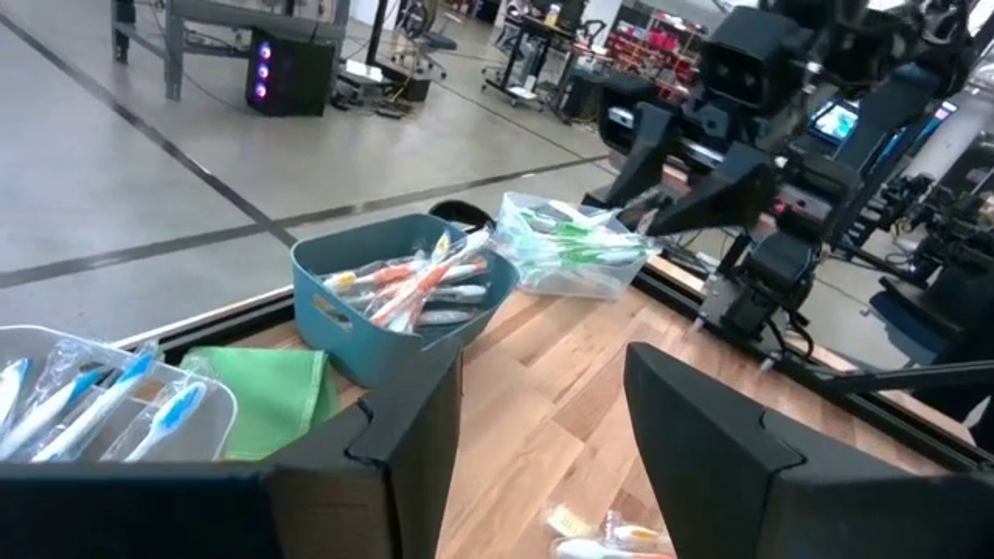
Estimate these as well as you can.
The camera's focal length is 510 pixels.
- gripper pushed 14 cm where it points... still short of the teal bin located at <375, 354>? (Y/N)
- Y
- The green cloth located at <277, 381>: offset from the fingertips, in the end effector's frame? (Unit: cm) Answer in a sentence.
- Move the gripper 17.7 cm left, 14.1 cm down and 23.0 cm forward.
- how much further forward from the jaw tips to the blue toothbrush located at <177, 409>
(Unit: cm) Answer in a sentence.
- The forward distance from the fingertips along the approach axis to the blue toothbrush located at <177, 409> is 12.4 cm.
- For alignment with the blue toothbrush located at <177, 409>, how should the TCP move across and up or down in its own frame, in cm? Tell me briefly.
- Shift 17.8 cm left and 9.4 cm down.
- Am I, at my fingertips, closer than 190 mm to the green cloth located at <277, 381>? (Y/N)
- N
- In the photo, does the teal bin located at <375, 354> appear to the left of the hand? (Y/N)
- Y
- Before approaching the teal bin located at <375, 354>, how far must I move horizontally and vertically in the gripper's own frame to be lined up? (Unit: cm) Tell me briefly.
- You'd move 11.0 cm left and 13.3 cm down.
